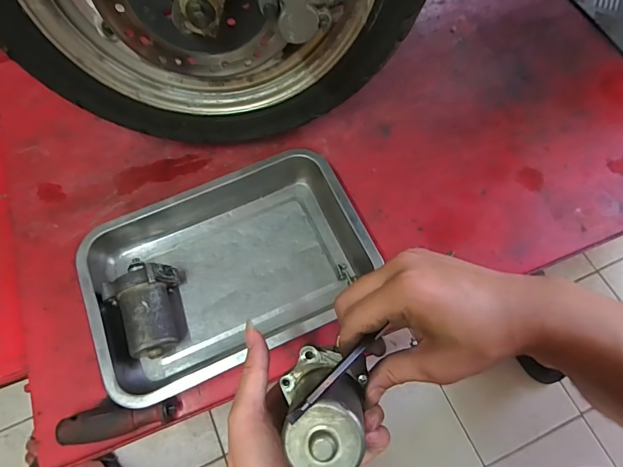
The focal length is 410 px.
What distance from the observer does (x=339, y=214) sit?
0.477 m

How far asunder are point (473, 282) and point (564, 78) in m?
0.489

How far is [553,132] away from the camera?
56.3 centimetres

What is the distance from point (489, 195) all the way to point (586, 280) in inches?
17.66

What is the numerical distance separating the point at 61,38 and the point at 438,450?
0.795 m

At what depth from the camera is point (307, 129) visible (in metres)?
0.567

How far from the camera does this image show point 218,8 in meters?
0.325

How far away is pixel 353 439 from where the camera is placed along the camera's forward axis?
0.775 ft

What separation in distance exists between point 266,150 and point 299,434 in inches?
15.41

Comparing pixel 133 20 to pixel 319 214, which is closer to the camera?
pixel 133 20

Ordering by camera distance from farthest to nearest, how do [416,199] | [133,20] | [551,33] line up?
[551,33] > [416,199] > [133,20]

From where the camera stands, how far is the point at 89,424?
39.3 centimetres

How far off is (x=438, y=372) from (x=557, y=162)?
41.9cm

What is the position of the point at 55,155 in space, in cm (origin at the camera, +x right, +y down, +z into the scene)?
(-35.3, -10.7, 54.8)

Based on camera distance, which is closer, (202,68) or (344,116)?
(202,68)

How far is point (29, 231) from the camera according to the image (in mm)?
506

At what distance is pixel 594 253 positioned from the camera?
32.27 inches

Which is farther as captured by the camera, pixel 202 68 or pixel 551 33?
pixel 551 33

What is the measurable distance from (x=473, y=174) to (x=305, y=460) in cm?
42.2

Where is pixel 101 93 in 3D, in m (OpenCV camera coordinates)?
(-0.232, -0.155, 0.441)

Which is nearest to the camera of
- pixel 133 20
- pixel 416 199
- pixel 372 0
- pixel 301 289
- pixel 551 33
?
pixel 133 20

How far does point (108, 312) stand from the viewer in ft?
1.425

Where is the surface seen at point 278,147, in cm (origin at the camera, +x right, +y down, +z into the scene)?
(-4.5, -11.7, 55.3)
